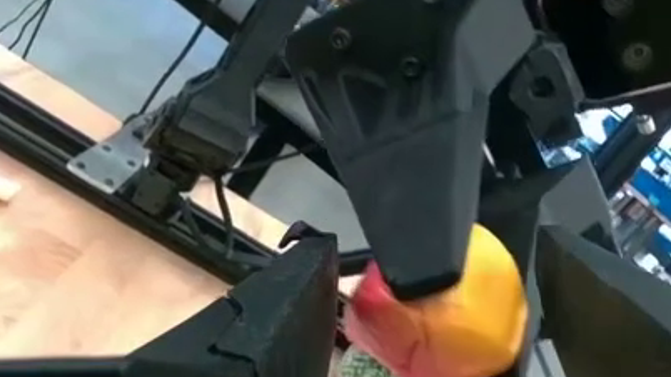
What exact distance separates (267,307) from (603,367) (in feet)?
0.162

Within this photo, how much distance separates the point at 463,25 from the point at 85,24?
128.22 inches

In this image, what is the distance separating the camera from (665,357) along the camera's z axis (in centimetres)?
6.3

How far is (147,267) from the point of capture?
540 millimetres

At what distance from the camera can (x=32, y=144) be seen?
0.555m

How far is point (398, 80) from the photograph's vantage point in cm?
12.5

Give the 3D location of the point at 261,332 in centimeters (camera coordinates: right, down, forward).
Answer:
(-0.9, 1.7, 6.7)

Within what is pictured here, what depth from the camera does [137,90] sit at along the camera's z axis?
8.890 ft

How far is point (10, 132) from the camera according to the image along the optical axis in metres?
0.551

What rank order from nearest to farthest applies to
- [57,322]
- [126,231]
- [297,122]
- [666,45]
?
1. [666,45]
2. [57,322]
3. [126,231]
4. [297,122]

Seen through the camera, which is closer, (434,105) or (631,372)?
(631,372)

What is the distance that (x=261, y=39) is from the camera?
0.516 metres

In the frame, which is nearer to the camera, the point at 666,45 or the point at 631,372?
the point at 631,372

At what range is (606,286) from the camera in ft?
0.248

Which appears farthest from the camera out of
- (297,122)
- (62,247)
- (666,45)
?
(297,122)

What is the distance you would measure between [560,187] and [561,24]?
0.167 ft

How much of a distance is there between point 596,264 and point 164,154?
0.520 meters

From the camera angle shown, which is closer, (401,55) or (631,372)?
(631,372)

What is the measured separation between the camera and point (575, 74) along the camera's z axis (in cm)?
16.0

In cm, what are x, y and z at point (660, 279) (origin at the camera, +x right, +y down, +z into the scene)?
(4.8, 1.4, 7.7)

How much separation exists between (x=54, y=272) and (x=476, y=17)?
1.488 ft

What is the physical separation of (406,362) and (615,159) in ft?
1.634

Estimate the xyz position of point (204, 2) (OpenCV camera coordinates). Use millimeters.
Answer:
(-228, -327, 949)
